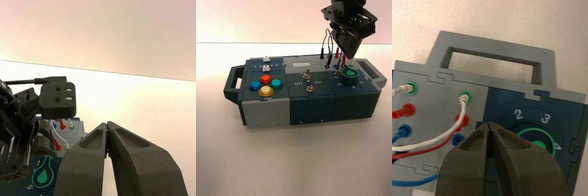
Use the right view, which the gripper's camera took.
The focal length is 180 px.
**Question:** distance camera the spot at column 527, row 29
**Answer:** 26.4 centimetres

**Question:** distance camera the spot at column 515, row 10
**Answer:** 26.1 centimetres

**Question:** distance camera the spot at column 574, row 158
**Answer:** 18.9 centimetres

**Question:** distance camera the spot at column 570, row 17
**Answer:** 26.5 centimetres

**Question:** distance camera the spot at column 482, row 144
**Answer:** 9.5 centimetres

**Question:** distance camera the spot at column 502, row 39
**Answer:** 26.4 centimetres

